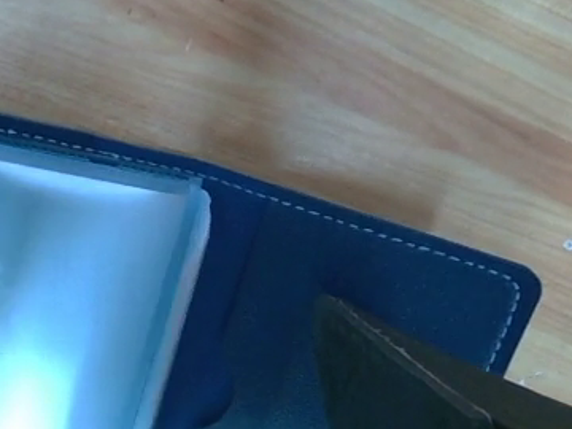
In the actual world, point <193, 386> is how far from the pale pockets seen at <64, 318>, in centimetres? A rough figure will do. Just the number.
=> 4
Any idea how far point <166, 202> is from the holder seen at <398, 286>, in centimetres? A rough figure will do. Just the number.
=> 6
How far does point <340, 112> lie from the point of view of this shot, in centimetres? A rough figure will do. Just the number.
=> 17
